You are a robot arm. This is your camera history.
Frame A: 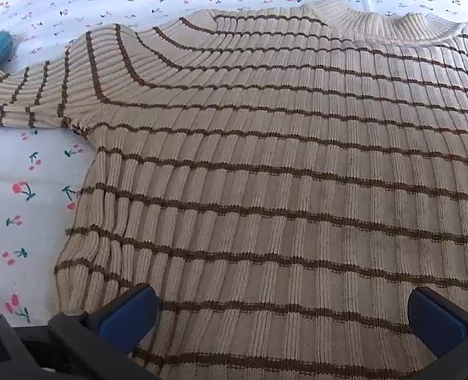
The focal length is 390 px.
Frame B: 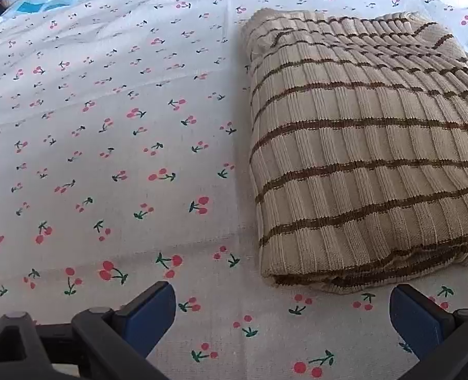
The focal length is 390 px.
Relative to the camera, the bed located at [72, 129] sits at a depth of 32.6 cm.
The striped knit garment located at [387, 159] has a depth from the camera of 18.9 cm.
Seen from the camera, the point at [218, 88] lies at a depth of 31.8 cm.
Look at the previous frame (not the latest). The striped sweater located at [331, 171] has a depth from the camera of 20.1 cm.
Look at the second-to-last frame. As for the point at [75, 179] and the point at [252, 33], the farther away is the point at [252, 33].
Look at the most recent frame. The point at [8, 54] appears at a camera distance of 49.9 cm.
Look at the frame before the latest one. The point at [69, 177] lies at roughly 22.1 cm from the camera.
